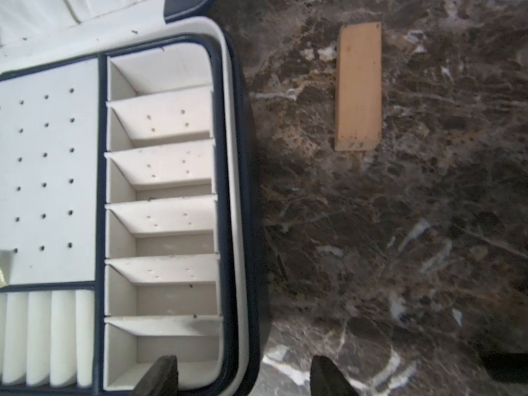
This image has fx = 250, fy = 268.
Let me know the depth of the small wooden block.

Around 15.0 cm.

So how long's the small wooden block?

Best guess, 7.6 cm.

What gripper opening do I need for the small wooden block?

2.6 cm or so.

